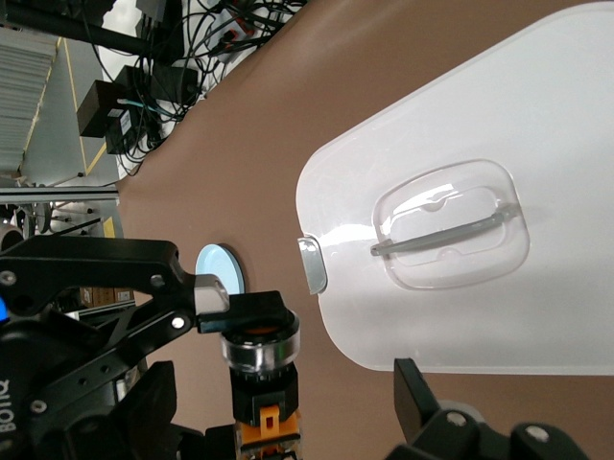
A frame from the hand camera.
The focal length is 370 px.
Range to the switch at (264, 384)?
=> About 172mm
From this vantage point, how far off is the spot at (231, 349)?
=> About 167mm
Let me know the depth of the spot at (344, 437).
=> About 613mm
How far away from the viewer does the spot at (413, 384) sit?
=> About 126mm
